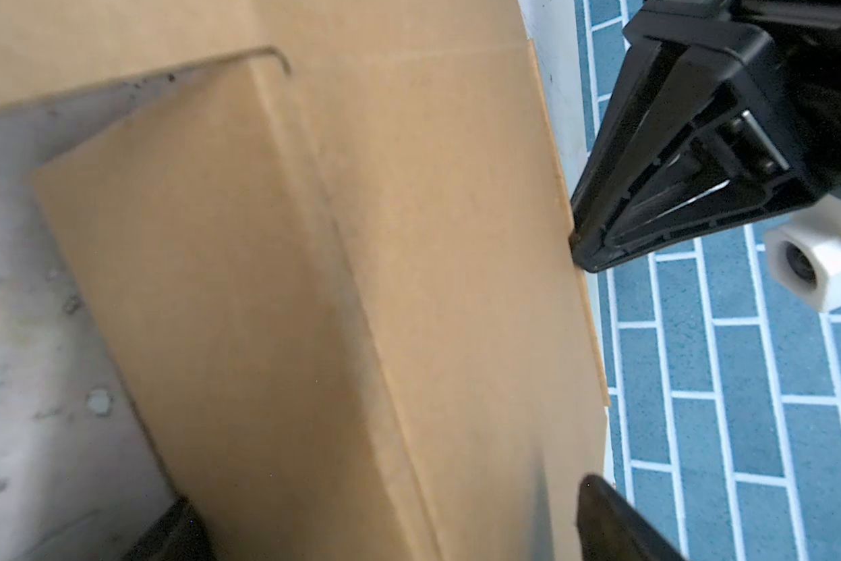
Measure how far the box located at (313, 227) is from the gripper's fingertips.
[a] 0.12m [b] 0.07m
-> b
